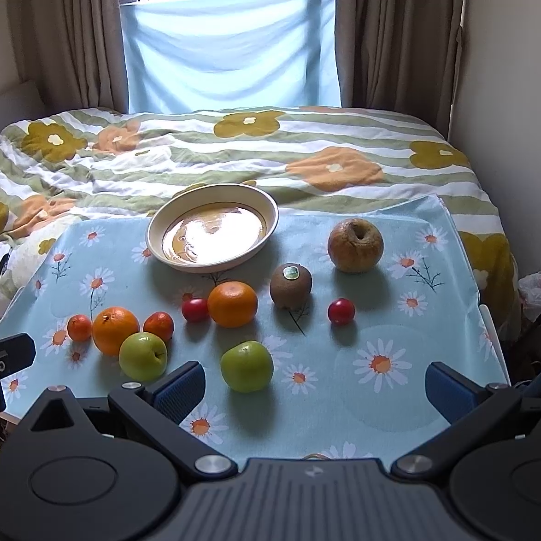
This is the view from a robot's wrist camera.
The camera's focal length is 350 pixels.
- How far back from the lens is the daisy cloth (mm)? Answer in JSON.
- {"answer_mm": 344}
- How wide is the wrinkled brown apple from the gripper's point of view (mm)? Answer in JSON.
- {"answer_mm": 71}
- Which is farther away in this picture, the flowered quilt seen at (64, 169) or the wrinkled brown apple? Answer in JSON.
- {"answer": "flowered quilt"}
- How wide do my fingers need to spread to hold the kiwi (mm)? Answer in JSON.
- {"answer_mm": 49}
